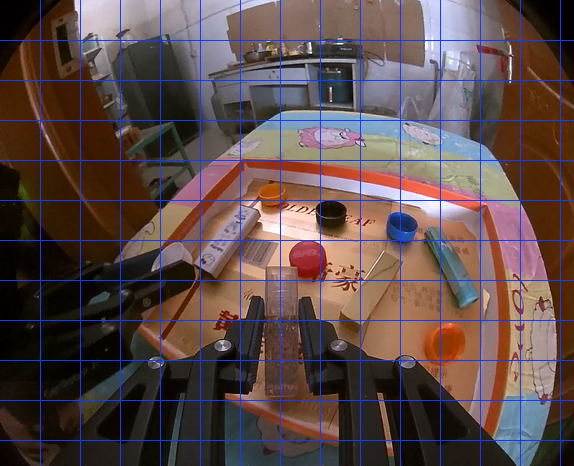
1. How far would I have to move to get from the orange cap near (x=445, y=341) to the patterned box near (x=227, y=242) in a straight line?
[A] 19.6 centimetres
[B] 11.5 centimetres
A
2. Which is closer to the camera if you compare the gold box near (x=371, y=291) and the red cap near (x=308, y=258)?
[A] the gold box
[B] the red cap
A
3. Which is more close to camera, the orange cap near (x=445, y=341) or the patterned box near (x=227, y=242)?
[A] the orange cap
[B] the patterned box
A
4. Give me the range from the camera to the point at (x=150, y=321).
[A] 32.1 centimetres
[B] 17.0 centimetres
B
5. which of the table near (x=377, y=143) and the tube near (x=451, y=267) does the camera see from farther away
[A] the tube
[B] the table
B
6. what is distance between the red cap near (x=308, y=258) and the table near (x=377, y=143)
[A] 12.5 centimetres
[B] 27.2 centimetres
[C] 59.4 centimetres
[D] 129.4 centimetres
B
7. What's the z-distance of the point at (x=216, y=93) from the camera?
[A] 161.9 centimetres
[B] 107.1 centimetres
A
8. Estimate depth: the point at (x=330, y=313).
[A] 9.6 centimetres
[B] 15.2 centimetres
B
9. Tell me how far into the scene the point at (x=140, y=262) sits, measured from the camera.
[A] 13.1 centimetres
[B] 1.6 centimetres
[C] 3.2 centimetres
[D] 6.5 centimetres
A
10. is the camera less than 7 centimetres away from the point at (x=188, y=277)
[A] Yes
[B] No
B
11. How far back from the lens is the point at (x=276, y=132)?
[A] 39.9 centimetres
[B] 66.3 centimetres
A
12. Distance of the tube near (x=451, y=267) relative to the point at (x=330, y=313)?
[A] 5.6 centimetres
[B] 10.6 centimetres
B
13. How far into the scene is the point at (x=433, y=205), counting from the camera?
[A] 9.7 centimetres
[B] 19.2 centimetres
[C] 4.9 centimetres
B
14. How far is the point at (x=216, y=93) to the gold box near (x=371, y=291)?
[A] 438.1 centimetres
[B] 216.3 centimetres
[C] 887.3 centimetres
B
